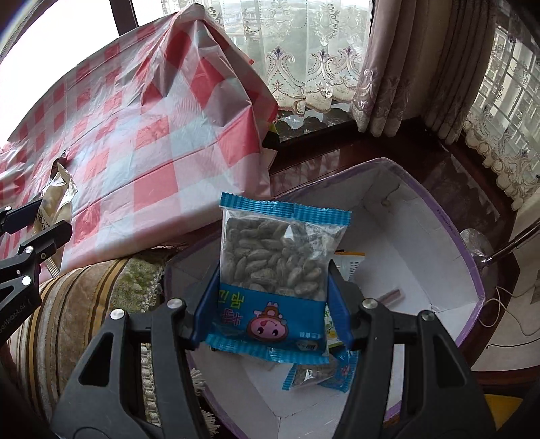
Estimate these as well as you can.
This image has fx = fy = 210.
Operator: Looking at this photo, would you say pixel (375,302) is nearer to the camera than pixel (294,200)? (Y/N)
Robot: Y
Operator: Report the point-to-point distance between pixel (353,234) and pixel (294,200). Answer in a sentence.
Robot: Taking depth into account, pixel (353,234) and pixel (294,200) are 13.9 centimeters apart.
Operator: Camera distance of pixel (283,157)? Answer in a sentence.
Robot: From the viewpoint of this photo, pixel (283,157) is 106.7 centimeters away.
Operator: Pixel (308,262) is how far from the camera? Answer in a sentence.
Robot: Measured from the camera, pixel (308,262) is 10.7 centimeters away.
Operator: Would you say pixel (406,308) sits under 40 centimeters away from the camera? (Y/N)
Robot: Y
